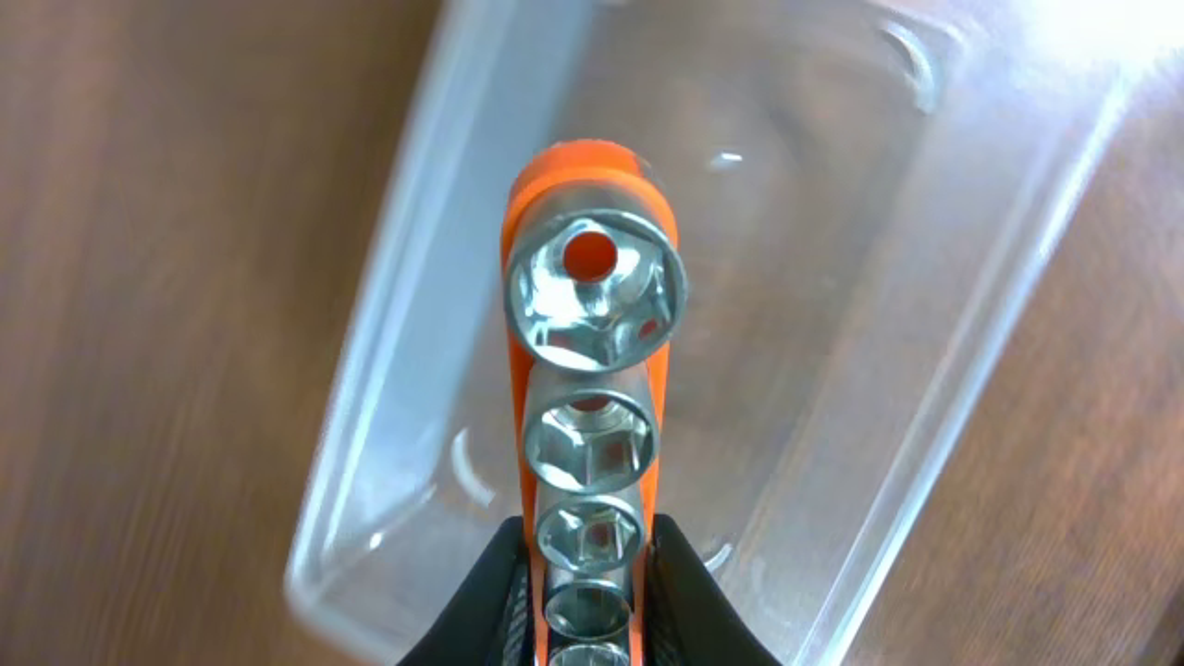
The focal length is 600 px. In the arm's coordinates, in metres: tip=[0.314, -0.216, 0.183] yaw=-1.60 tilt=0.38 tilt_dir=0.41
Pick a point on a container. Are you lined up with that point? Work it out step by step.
Container: at (870, 135)
Spot straight below the gripper: (590, 547)
Error right in the image: about 0.087 m
Error up in the image: about 0.103 m
Image right, in the arm's axes = (cos(yaw), sin(yaw)) = (cos(-1.60), sin(-1.60)) = (-0.029, -1.000)
Image up, in the arm's axes = (-sin(yaw), cos(yaw)) = (1.000, -0.029)
Move = error right * image right + error up * image up = 0.087 * (-0.029, -1.000) + 0.103 * (1.000, -0.029) = (0.100, -0.090) m
New position = tip + move = (0.314, -0.216) + (0.100, -0.090) = (0.414, -0.306) m
Length of the move = sqrt(0.100^2 + (-0.090)^2) = 0.135 m
Lined up (within 0.02 m)? 0.135 >= 0.02, so no
